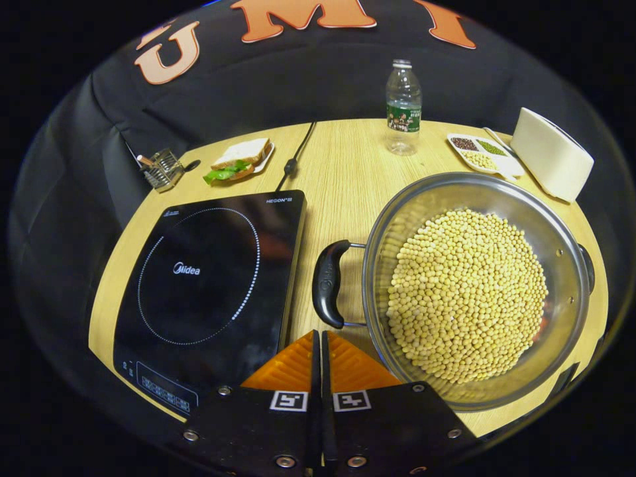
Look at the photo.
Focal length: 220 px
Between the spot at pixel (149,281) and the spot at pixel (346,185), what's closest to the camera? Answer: spot at pixel (149,281)
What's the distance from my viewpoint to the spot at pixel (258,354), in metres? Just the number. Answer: 0.146
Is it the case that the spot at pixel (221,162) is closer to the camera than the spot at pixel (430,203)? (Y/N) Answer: N
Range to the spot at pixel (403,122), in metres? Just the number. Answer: 0.275
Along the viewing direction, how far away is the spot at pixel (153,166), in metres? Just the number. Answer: 0.365
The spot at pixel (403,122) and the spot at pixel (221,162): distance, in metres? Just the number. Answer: 0.328
